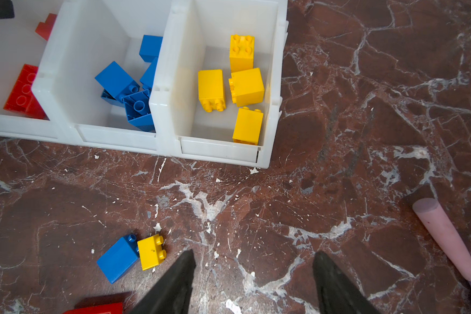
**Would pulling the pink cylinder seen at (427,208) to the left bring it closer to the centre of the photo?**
Yes

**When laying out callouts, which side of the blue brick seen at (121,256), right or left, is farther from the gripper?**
Left

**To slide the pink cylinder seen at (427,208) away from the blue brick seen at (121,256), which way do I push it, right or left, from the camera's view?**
Right

